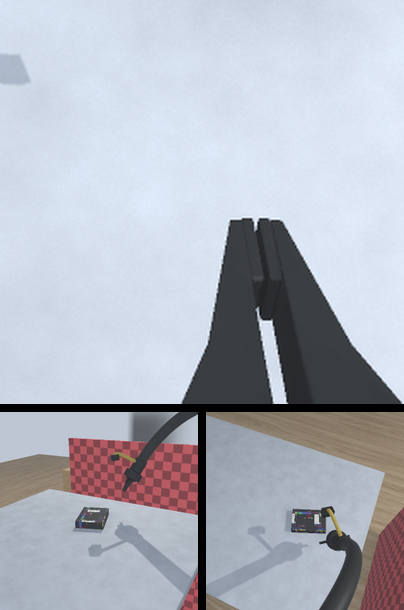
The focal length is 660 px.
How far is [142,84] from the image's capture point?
245mm

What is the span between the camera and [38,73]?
0.800 ft

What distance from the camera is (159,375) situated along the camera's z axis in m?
0.27

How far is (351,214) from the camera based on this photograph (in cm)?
25.8

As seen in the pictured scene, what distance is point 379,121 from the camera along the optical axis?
250 millimetres

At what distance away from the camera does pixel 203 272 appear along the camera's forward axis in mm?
263
